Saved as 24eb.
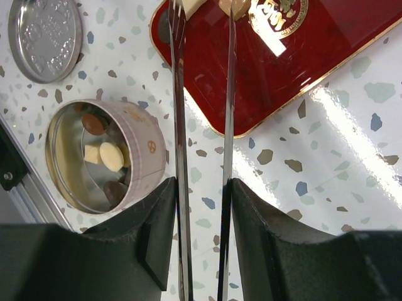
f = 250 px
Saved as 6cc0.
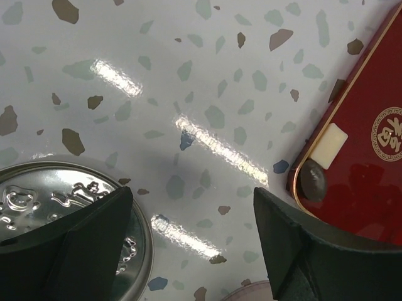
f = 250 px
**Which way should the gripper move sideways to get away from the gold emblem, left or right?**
left

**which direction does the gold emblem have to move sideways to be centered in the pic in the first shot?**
left

